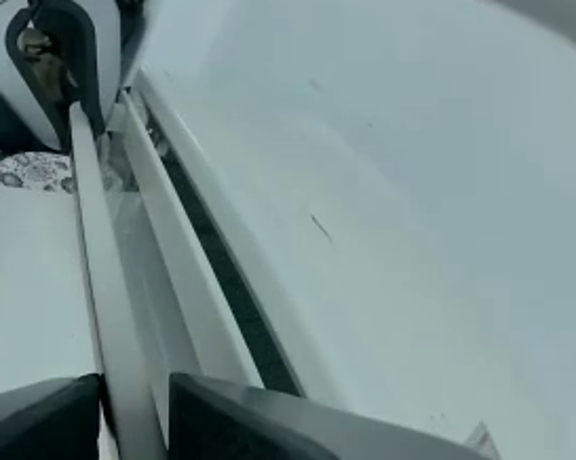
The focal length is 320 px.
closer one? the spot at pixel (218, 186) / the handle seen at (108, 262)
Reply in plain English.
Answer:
In the depth comparison of the spot at pixel (218, 186) and the handle seen at (108, 262), the closer one is the handle seen at (108, 262).
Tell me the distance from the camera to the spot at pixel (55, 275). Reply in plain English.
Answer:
The spot at pixel (55, 275) sits 31.9 cm from the camera.
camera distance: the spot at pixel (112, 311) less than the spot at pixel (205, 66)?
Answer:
Yep.
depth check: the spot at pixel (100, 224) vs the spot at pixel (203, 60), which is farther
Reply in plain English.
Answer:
For the spot at pixel (100, 224) versus the spot at pixel (203, 60), the deeper object is the spot at pixel (203, 60).
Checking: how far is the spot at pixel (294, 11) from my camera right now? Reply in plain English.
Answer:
The spot at pixel (294, 11) lies at roughly 72.6 cm from the camera.
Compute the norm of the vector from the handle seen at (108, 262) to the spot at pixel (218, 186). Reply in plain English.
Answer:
Measured point to point, the handle seen at (108, 262) and the spot at pixel (218, 186) are 6.6 cm apart.
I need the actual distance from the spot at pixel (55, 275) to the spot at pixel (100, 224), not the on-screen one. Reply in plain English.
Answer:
The real-world distance between the spot at pixel (55, 275) and the spot at pixel (100, 224) is approximately 28.1 cm.
